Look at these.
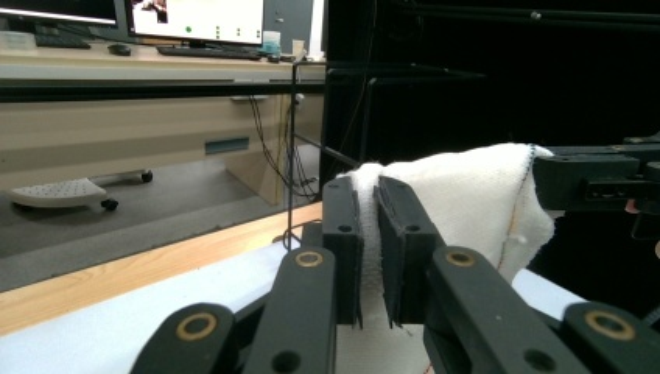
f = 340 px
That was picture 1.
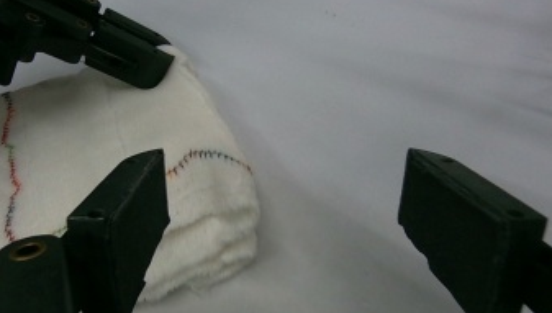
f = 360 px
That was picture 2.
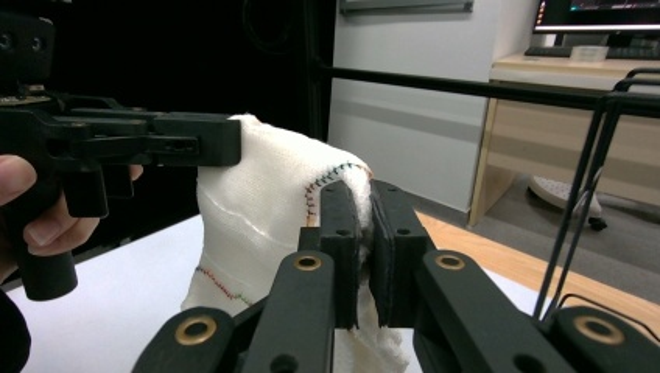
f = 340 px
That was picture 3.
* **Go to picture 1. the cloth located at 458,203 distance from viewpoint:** 0.124 metres.
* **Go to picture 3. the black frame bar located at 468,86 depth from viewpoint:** 1.081 metres.
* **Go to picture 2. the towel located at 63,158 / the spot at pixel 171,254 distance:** 0.084 metres.
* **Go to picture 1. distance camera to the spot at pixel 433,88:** 1.391 metres.
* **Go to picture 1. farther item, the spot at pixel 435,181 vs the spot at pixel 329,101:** The spot at pixel 329,101.
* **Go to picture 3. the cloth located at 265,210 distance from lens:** 0.141 metres.
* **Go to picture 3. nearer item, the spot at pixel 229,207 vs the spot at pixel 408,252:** The spot at pixel 408,252.
